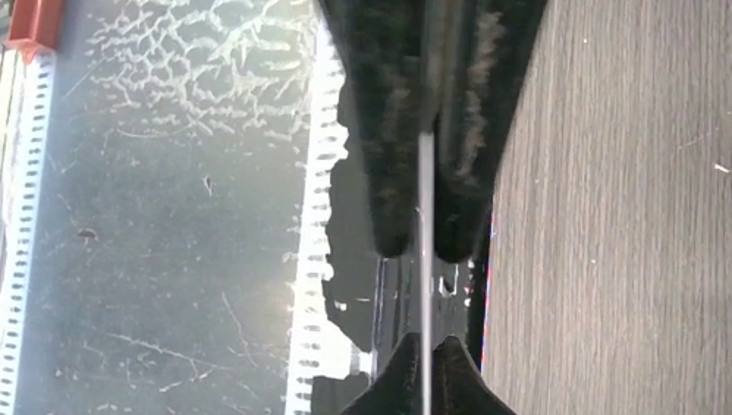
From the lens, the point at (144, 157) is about 54 centimetres away.
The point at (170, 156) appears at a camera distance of 52 centimetres.
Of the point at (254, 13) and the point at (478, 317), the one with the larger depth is the point at (254, 13).
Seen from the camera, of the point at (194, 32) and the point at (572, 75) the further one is the point at (194, 32).
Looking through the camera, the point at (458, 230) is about 9 centimetres away.
